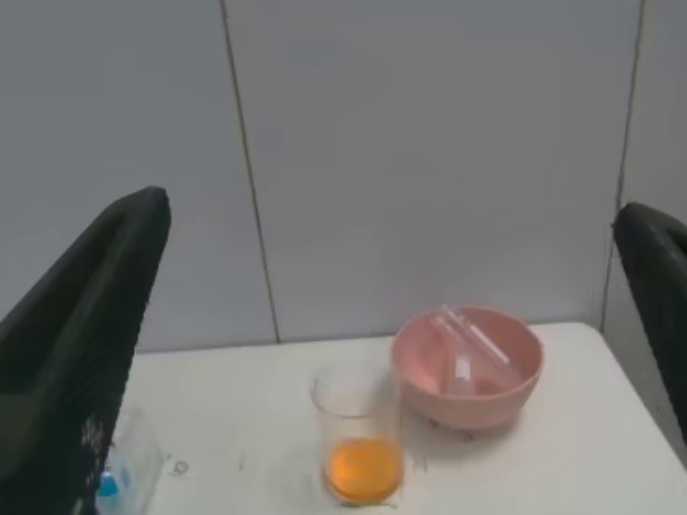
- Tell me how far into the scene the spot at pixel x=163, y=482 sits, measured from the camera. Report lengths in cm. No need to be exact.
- I'd say 58 cm.
